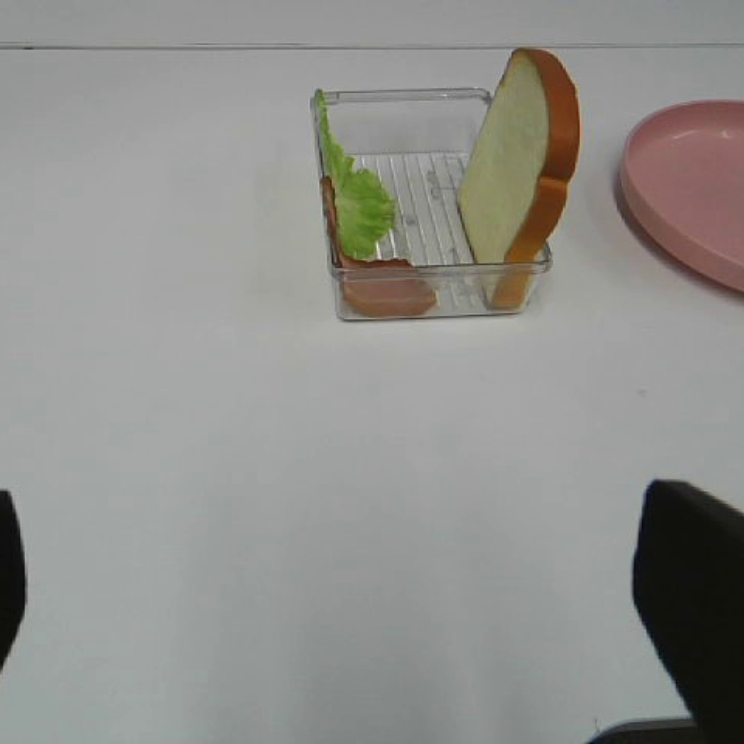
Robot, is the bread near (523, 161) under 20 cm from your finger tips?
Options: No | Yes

No

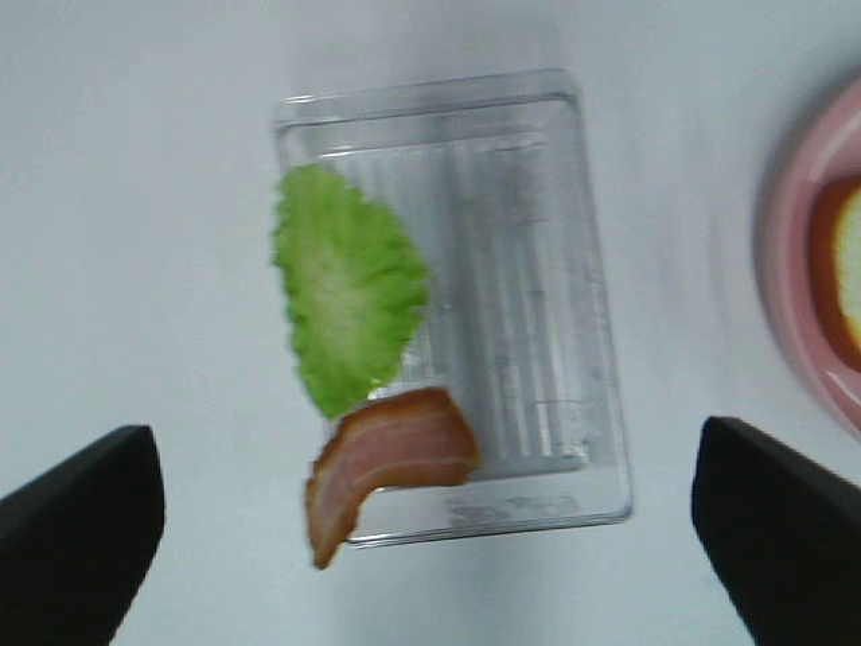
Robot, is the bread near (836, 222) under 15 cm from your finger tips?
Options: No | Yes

No

